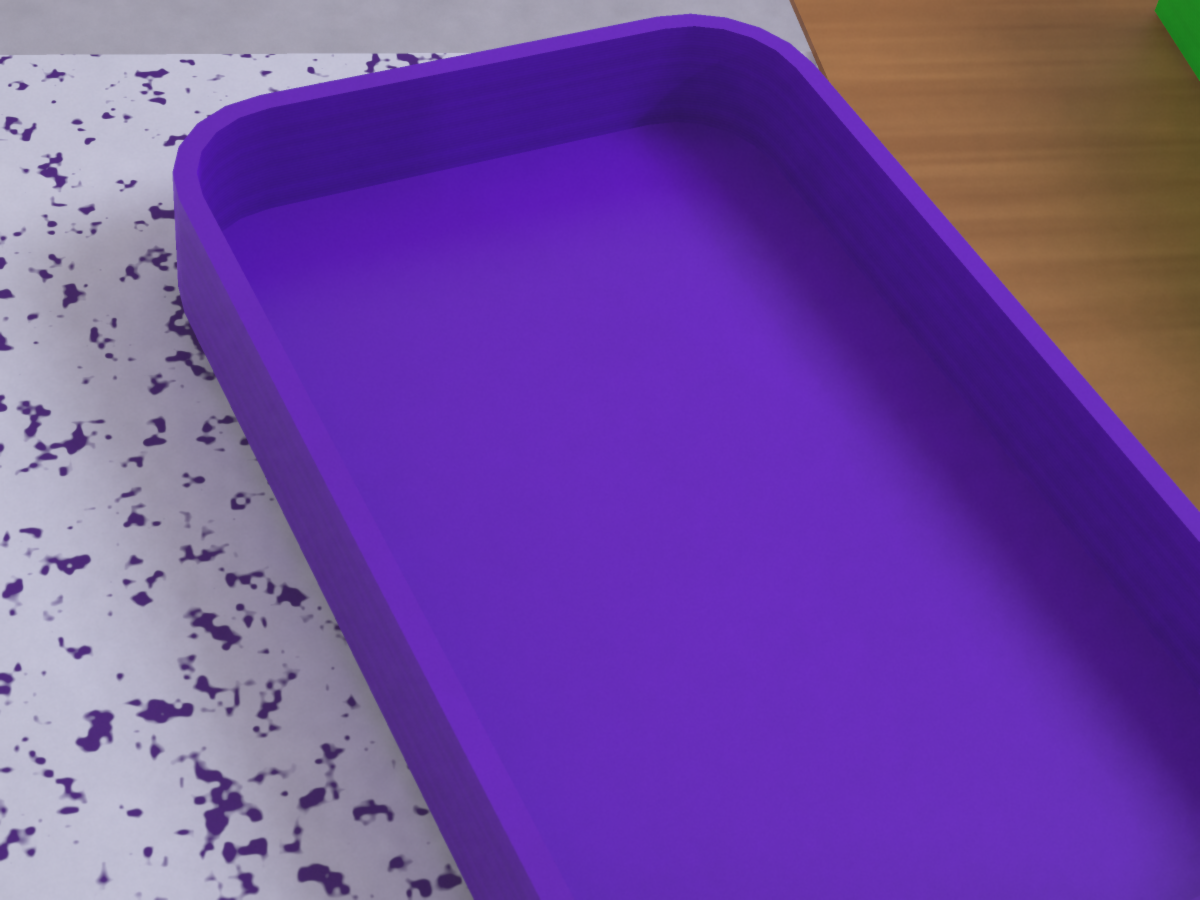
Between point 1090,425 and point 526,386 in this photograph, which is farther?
point 526,386

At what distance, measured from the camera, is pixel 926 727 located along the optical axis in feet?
0.99

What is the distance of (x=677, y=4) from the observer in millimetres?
1503

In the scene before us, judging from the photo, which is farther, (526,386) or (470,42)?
(470,42)

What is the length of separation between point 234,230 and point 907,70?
0.505 feet

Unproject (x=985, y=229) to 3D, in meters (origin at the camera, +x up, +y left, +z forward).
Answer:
(0.044, -0.077, 0.390)

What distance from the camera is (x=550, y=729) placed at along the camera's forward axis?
0.29 metres

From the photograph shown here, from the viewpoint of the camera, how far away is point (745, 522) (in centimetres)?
32.7

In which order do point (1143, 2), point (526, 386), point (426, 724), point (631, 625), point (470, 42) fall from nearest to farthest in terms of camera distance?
point (426, 724) < point (631, 625) < point (526, 386) < point (1143, 2) < point (470, 42)

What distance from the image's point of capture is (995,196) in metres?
0.40

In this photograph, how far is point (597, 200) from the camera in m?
0.38

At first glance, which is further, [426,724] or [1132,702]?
[1132,702]

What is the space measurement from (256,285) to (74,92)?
0.230 ft

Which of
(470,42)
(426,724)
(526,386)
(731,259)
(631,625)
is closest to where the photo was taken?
(426,724)

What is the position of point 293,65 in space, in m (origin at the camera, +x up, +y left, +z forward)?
(0.079, 0.063, 0.402)

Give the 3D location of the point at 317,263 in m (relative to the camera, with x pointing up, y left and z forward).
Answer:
(0.034, 0.051, 0.356)

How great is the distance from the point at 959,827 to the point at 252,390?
13.0cm

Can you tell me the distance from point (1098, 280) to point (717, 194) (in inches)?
3.02

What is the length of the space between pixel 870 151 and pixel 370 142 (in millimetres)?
92

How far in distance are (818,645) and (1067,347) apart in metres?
0.09

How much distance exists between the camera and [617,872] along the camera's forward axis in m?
0.28

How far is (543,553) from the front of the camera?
1.039ft

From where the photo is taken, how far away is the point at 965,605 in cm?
32.0
